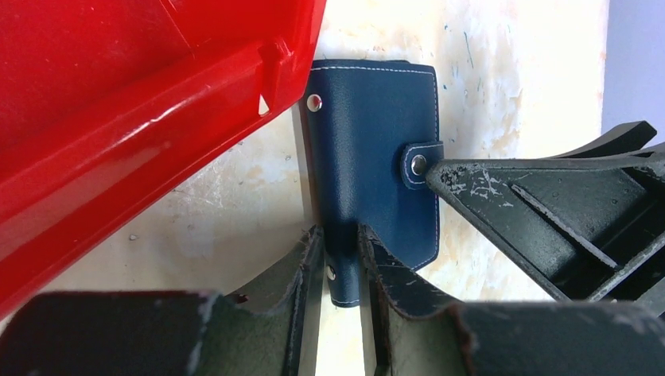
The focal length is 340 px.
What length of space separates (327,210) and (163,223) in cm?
6.2

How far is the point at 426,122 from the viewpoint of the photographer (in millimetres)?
168

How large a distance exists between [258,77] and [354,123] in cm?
6.0

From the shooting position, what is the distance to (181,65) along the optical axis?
0.08 m

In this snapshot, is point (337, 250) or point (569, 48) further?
point (569, 48)

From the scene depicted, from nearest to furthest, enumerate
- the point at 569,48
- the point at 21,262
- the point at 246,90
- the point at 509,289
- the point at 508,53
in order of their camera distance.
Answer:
the point at 21,262
the point at 246,90
the point at 508,53
the point at 509,289
the point at 569,48

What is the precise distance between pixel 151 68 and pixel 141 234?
2.03 inches

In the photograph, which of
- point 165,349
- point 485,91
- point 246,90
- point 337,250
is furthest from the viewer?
point 485,91

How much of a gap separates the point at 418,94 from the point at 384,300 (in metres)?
0.11

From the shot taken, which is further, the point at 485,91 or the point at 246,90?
the point at 485,91

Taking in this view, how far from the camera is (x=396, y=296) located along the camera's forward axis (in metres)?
0.08

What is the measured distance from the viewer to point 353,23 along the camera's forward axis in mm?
158

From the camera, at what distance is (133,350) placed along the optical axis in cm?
3.2

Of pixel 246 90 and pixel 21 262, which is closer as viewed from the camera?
pixel 21 262

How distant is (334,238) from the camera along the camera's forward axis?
14.7cm

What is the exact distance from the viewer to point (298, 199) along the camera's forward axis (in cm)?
14.7

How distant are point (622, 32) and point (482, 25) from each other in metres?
0.42

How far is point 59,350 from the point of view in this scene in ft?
0.10

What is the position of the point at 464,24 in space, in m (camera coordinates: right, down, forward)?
(0.086, -0.106, 0.220)

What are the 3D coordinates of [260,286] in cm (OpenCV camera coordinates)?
(-1.8, 2.5, 8.7)

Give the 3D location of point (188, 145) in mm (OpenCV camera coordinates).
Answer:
(-34, -10, 80)

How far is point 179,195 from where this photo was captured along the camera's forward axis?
115 millimetres
